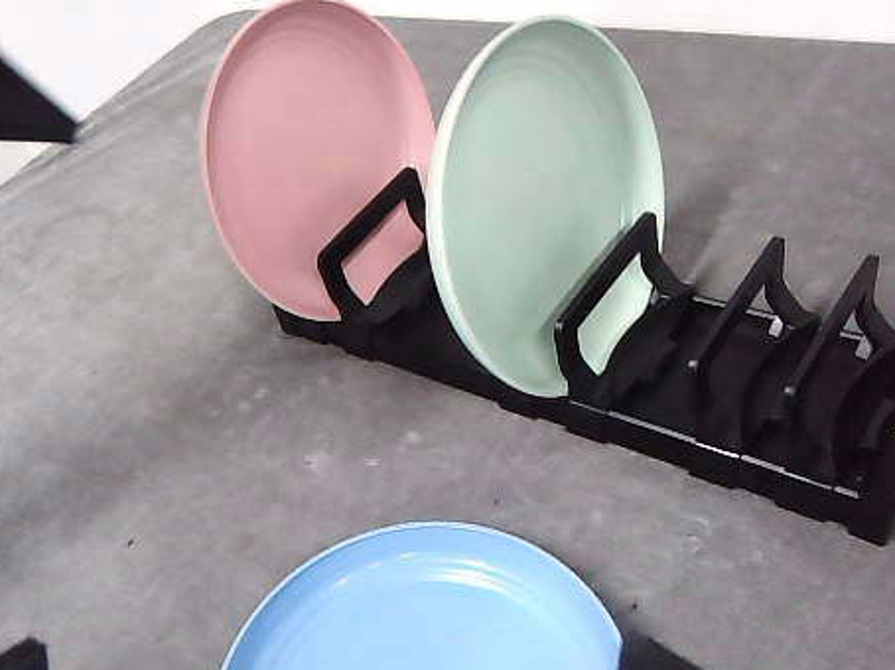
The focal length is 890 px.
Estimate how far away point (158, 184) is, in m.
0.846
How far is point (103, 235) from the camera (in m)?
0.812
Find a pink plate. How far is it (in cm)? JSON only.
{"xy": [314, 105], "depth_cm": 58.6}
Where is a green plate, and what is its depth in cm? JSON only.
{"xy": [547, 168], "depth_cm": 49.7}
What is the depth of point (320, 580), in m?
0.480
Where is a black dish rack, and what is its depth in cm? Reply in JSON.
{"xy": [793, 426], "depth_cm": 45.7}
